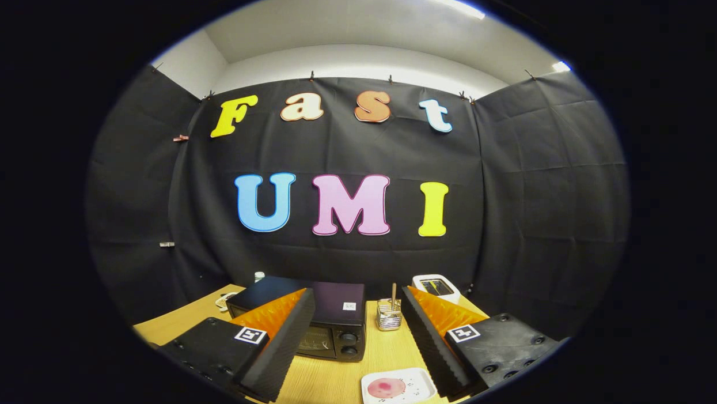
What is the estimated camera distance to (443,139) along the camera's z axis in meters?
0.952

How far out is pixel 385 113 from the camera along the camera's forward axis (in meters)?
0.931

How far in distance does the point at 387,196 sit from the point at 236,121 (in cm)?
100.9

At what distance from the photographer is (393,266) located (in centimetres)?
84.5

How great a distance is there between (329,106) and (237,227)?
0.872m

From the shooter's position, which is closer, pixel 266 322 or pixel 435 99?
pixel 266 322

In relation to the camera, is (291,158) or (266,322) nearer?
(266,322)

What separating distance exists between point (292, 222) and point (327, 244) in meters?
0.202

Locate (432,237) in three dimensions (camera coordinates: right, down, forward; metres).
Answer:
(0.373, 0.199, 0.880)

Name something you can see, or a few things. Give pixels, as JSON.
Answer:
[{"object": "table", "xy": [326, 382]}]

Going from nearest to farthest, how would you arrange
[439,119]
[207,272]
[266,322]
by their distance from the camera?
[266,322]
[207,272]
[439,119]

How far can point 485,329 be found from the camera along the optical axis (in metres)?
0.051

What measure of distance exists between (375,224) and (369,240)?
0.091m

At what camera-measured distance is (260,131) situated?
85.6 cm

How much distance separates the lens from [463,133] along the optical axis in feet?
3.187

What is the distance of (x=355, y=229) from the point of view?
2.799ft

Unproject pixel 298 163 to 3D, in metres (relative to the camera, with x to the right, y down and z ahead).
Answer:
(-0.287, -0.212, 0.861)

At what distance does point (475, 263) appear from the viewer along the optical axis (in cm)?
89.3
